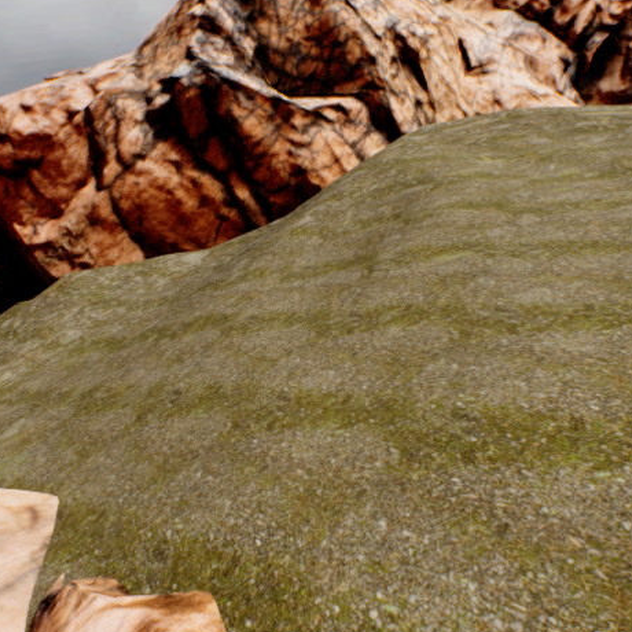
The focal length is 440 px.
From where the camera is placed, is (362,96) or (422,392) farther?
(362,96)

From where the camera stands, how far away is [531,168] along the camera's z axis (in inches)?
658

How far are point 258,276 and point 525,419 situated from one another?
10.5 m

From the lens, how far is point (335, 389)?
737 cm

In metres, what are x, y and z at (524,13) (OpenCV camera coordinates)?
(16.48, -24.24, 38.67)

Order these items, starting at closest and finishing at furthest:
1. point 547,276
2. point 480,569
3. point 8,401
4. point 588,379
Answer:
point 480,569 < point 588,379 < point 547,276 < point 8,401

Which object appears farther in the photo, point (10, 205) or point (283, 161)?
point (10, 205)

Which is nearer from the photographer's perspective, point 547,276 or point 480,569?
point 480,569

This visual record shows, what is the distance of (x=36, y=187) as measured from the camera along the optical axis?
83.1 ft

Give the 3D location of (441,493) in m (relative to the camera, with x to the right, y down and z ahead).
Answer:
(1.35, 1.96, 4.83)

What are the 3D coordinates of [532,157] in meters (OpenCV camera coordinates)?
(8.02, -5.90, 17.75)

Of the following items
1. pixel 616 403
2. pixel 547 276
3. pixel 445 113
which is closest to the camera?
pixel 616 403

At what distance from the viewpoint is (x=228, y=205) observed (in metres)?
24.1

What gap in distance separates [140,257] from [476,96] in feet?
83.0

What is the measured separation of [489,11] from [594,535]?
151 feet

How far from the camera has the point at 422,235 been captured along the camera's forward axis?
12.8 metres

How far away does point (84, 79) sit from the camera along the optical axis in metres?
25.6

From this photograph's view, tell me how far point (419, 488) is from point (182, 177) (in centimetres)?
2275

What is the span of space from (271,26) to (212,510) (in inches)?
1091

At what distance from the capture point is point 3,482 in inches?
348

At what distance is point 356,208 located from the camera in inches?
695

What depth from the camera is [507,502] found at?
4527 mm

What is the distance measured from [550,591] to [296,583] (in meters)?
2.23
